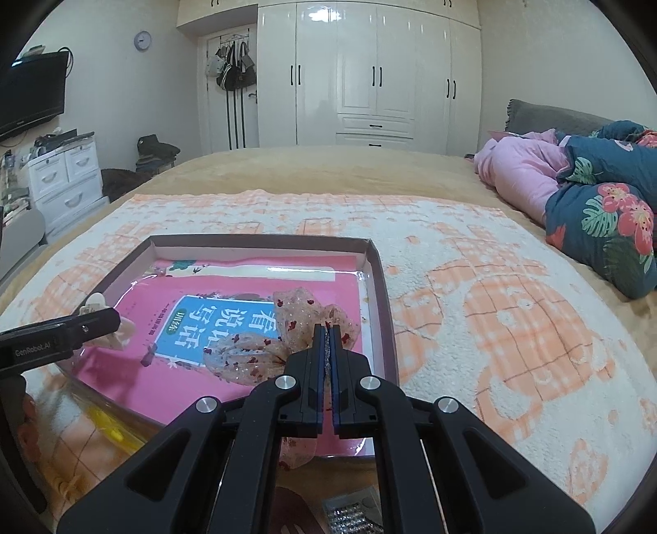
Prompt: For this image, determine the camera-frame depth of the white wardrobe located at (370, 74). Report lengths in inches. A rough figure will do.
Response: 74 in

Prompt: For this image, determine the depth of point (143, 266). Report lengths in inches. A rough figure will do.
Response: 11 in

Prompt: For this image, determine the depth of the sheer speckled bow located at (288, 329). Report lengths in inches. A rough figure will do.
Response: 6 in

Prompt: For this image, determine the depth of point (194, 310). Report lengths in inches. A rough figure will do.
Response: 9 in

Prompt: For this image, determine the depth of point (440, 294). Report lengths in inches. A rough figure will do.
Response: 10 in

